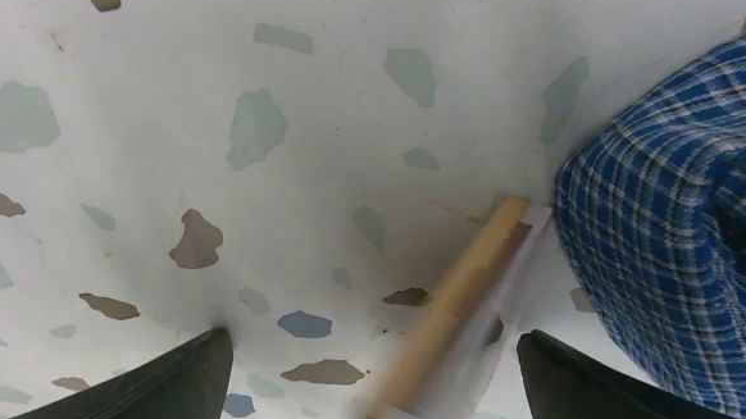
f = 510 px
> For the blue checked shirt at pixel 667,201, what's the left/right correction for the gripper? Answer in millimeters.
right by 47
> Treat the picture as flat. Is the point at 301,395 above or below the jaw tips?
below
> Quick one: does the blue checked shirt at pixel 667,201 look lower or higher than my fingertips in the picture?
higher
